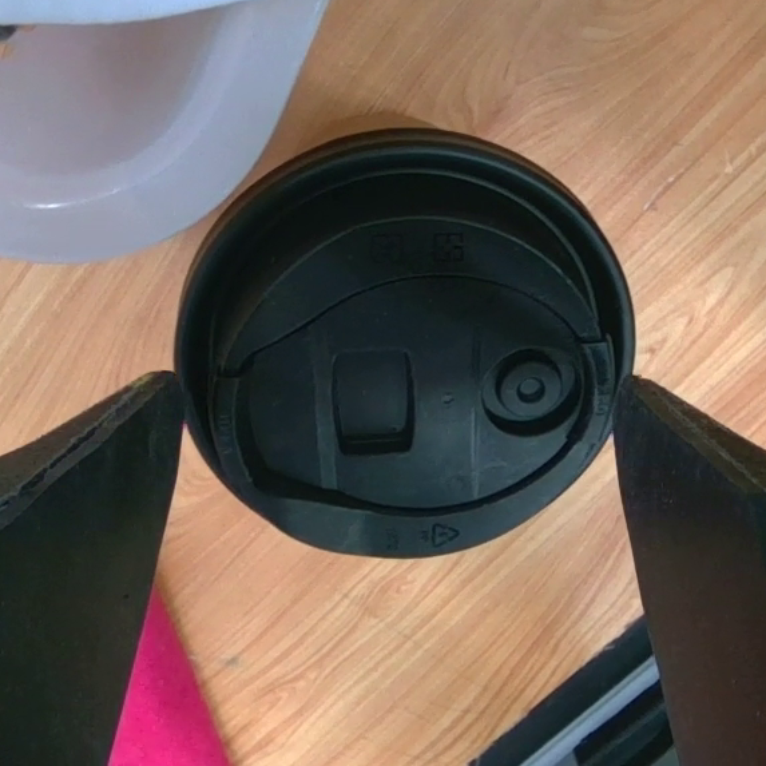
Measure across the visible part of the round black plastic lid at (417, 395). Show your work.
Physical size: about 8.1 cm
Endpoints: (357, 135), (453, 549)
Size in pixels = sqrt((453 - 357)^2 + (549 - 135)^2) = 425 px
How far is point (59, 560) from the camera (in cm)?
9.6
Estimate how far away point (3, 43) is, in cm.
14.9
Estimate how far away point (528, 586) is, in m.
0.311
